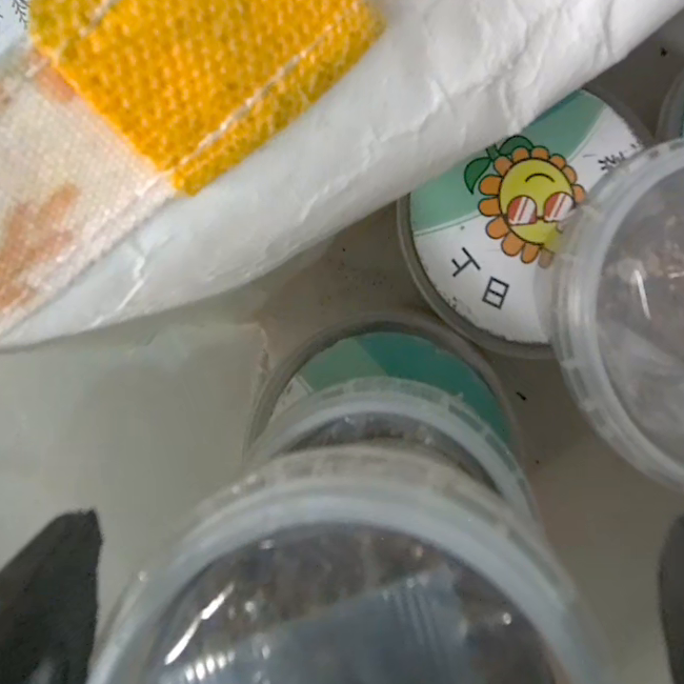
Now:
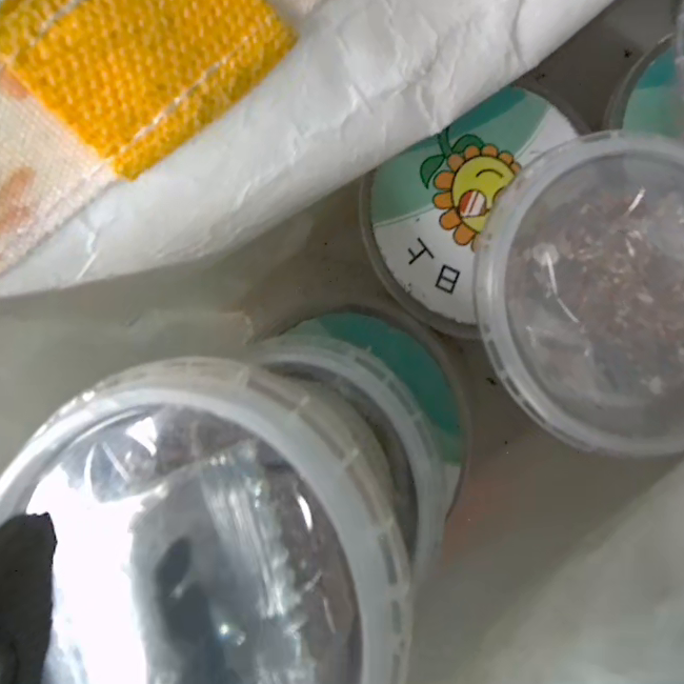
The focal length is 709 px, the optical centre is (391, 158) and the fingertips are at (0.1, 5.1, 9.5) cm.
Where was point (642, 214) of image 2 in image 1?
out of view
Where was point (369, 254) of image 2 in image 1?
[409, 265]
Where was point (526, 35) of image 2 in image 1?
[619, 24]
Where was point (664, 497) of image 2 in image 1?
out of view
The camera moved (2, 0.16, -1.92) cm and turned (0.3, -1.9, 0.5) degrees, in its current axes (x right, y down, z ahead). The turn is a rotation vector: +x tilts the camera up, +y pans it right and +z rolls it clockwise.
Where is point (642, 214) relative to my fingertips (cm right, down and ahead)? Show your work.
In image 1: out of view, so can't triangulate
Estimated depth ≈ 16.7 cm
Right of the camera = (x − centre x) × depth ÷ focal length = (642 − 391) × 16.7 ÷ 709 = 5.9 cm
Down from the camera = (y − centre y) × depth ÷ focal length = (214 − 158) × 16.7 ÷ 709 = 1.3 cm
From the fingertips = (right, down, depth) − fingertips = (5.9, 1.3, 16.7) − (0.1, 5.1, 9.5) = (5.8, -3.8, 7.2) cm
Between the fingers? no
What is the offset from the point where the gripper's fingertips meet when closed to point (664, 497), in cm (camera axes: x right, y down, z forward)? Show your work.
In image 1: out of view, so can't triangulate
Estimated depth ≈ 13.9 cm
Right of the camera ≈ 5.4 cm
Down from the camera ≈ 6.2 cm
From the fingertips = (right, down, depth) − fingertips = (5.4, 6.2, 13.9) − (0.1, 5.1, 9.5) = (5.3, 1.1, 4.4) cm
Between the fingers? no
